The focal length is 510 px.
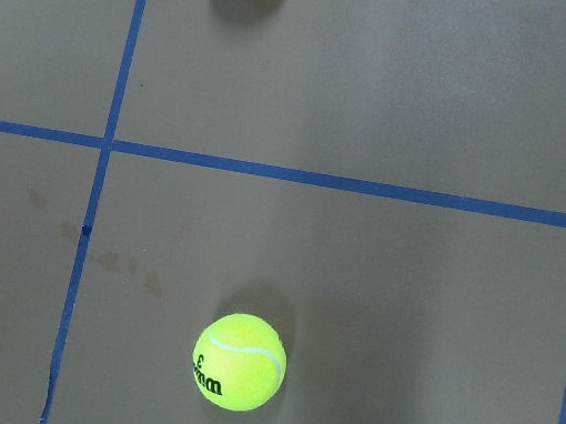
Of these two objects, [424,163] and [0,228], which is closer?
[424,163]

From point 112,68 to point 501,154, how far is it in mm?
340

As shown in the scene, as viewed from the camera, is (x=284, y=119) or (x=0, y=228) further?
(x=0, y=228)

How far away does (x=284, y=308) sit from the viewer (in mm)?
406

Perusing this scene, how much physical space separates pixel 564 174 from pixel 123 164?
355 mm

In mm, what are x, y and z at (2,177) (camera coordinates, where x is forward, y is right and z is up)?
(483, -264, 33)

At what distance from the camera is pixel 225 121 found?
438 millimetres

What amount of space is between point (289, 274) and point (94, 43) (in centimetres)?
28.0

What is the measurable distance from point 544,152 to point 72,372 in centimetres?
42.2

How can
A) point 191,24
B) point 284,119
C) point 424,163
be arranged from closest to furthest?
point 424,163, point 284,119, point 191,24

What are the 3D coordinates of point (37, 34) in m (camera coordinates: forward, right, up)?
(0.494, -0.235, 0.169)

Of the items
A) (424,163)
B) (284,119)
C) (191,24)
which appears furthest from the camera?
(191,24)

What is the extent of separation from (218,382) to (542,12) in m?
0.360

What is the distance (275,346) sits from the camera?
360 millimetres

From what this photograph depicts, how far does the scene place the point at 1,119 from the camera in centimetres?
49.1

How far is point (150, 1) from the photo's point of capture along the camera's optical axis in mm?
469

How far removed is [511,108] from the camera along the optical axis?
1.265 ft

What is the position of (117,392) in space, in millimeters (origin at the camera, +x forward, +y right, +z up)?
(430, -141, -153)

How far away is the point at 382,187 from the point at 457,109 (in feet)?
0.268

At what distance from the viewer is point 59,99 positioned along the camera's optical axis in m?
0.479

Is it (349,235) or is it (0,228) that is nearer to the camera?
(349,235)

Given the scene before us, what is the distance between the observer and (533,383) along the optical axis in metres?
0.358

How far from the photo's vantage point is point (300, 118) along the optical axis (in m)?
0.423
